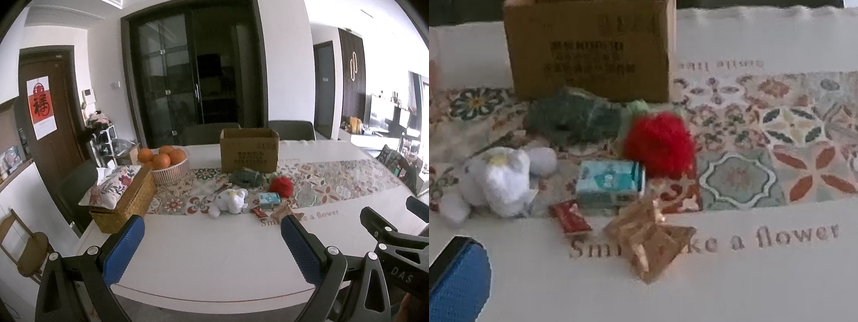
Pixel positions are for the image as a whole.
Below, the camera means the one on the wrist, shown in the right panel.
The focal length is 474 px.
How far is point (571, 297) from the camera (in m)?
0.399
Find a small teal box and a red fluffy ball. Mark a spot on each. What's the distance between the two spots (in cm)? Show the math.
Small teal box: pixel (609, 179), depth: about 50.2 cm
Red fluffy ball: pixel (659, 141), depth: about 52.2 cm
Gap in the image plane: about 6.7 cm
Depth gap = 52.2 - 50.2 = 2.0 cm
Distance = sqrt(gap in the image plane^2 + depth gap^2) = sqrt(6.7^2 + 2.0^2) = 7.0 cm
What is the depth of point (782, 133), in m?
0.617
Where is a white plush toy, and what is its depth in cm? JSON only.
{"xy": [499, 185], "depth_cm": 45.0}
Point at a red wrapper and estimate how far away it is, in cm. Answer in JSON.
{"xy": [570, 218], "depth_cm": 46.7}
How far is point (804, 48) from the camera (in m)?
0.839
